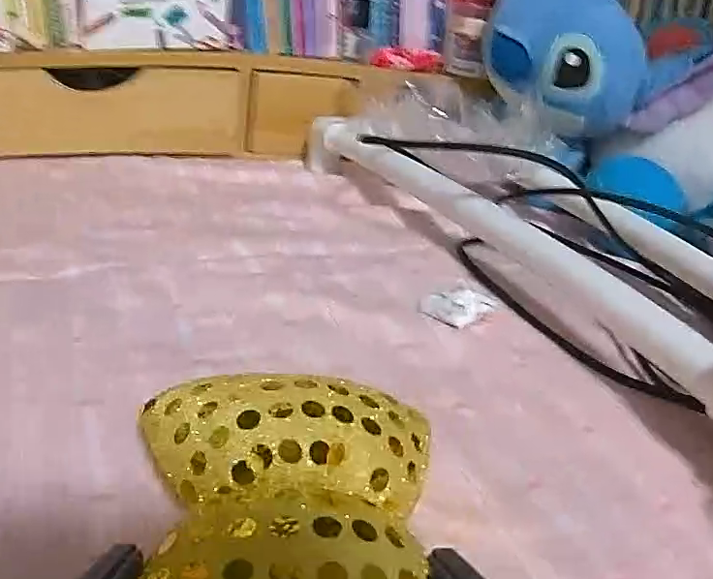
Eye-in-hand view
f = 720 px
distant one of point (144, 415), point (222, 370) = point (222, 370)
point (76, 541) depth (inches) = 6.6
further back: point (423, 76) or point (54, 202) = point (423, 76)
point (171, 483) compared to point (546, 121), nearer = point (171, 483)
